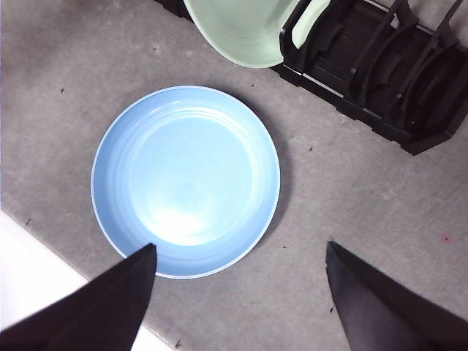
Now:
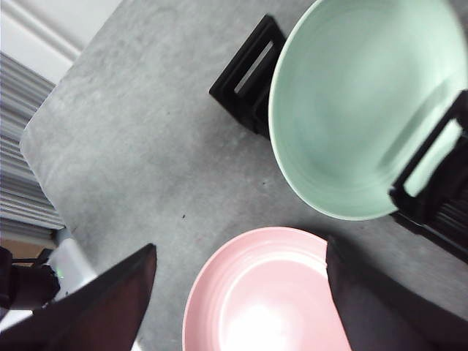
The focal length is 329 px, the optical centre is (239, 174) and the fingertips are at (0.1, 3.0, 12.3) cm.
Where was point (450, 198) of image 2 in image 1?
[324, 52]
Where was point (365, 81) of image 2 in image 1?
out of view
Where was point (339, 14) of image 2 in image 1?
out of view
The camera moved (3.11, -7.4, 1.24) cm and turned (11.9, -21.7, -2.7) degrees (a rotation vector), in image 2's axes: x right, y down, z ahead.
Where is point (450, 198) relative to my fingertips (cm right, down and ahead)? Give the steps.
Same point in image 1: (324, 52)
Lens distortion: small
Corrected for the turn = (324, 52) rotated by (-11.9, 21.7, 2.7) degrees = (475, 118)
Disparity in y = 118 - 198 = -80 px
Pixels from centre = 118 - 174 = -56 px
Depth = (focal length * move down - pixels from centre * move ahead) / disparity = (329 * (-7.4) - (-56) * 1.24) / (-80) = (-2434.6 - (-69.44)) / (-80) = -2365.16 / (-80) = 29.6 cm
Right of the camera = (x - centre x) * depth / focal length = (450 - 239) * 29.6 / 329 = 19.0 cm
Down from the camera = (y - centre y) * depth / focal length = (198 - 174) * 29.6 / 329 = 2.2 cm
Offset = (right, down, depth) - fingertips = (19.0, 2.2, 29.6) - (0.1, 3.0, 12.3) = (18.9, -0.8, 17.3) cm
Between the fingers? no
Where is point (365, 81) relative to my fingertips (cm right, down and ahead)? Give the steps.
Same point in image 1: out of view, so can't triangulate
Depth ~ 29.3 cm
Right of the camera = (x - centre x) * depth / focal length = (365 - 239) * 29.3 / 329 = 11.2 cm
Down from the camera = (y - centre y) * depth / focal length = (81 - 174) * 29.3 / 329 = -8.3 cm
Offset = (right, down, depth) - fingertips = (11.2, -8.3, 29.3) - (0.1, 3.0, 12.3) = (11.1, -11.3, 17.0) cm
Between the fingers? no
